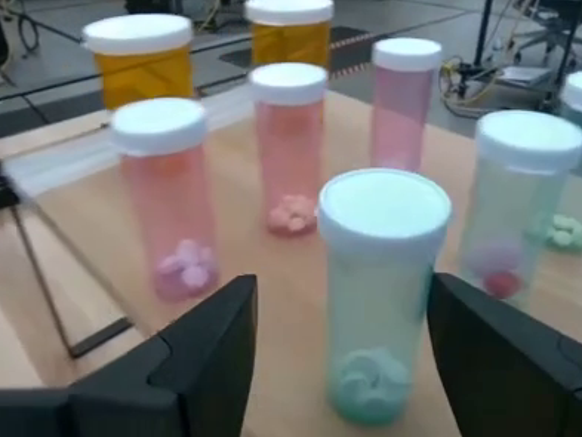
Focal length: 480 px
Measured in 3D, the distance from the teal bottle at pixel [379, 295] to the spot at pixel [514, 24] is 360.3 centimetres.
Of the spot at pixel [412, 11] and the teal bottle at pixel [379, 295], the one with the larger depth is the spot at pixel [412, 11].
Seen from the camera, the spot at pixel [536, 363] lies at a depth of 6.4 centimetres.
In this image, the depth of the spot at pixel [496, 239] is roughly 13.7 centimetres.
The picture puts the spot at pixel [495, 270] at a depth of 14.5 centimetres.
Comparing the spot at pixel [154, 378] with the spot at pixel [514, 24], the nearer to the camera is the spot at pixel [154, 378].
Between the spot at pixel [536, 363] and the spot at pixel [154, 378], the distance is 5.1 centimetres.
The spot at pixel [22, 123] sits 269.8 centimetres from the camera.
